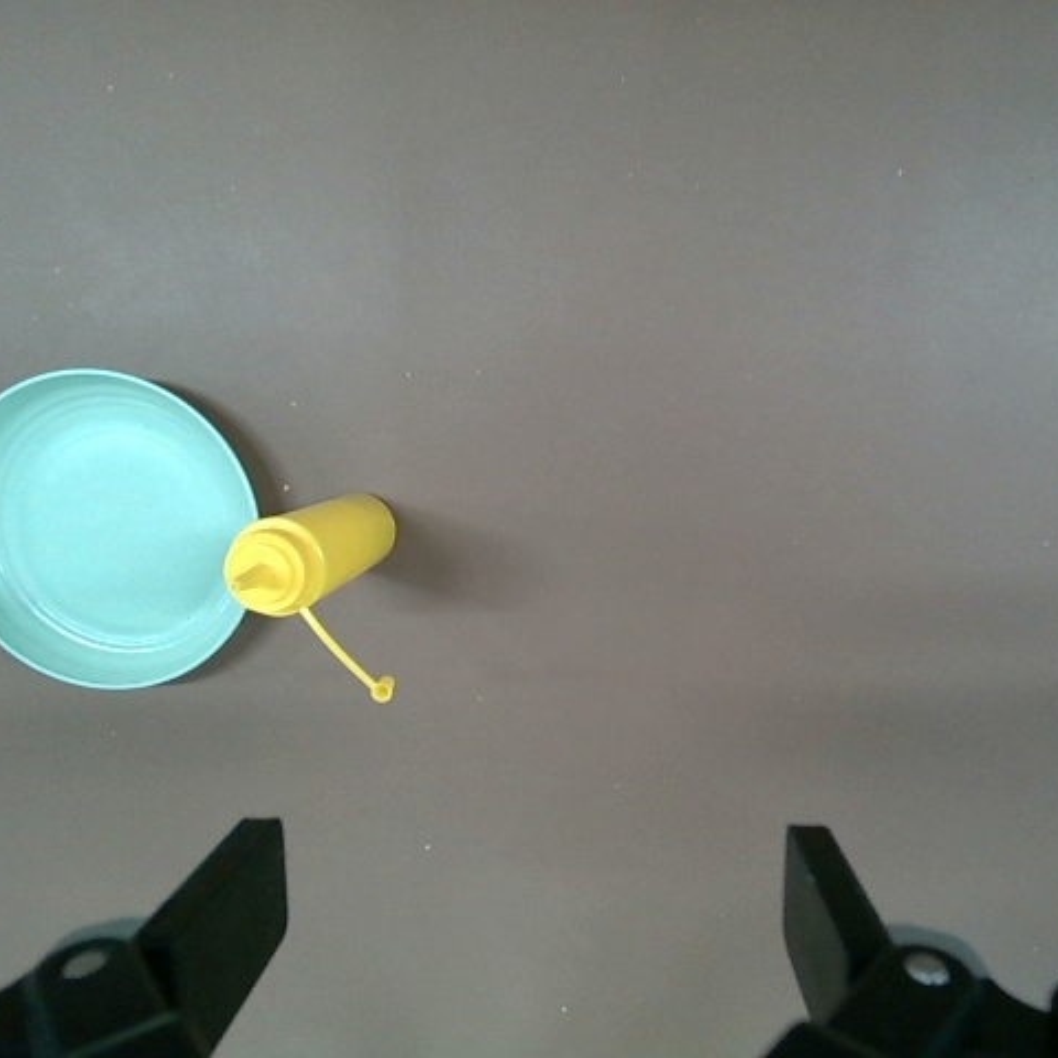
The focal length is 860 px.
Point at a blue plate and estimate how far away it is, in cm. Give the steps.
Position in the image: (95, 501)
Edge pixels: (74, 682), (116, 372)
Size in pixels = √((116 - 74)² + (682 - 372)²) = 313 px
Real size ≈ 19.7 cm
Depth = focal length · real size / size in pixels = 860 · 19.7 / 313 = 54.1 cm
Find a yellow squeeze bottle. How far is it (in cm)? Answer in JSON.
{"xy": [296, 556], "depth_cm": 38.7}
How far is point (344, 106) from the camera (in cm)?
49.8
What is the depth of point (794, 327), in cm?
51.2
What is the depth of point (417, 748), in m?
0.560
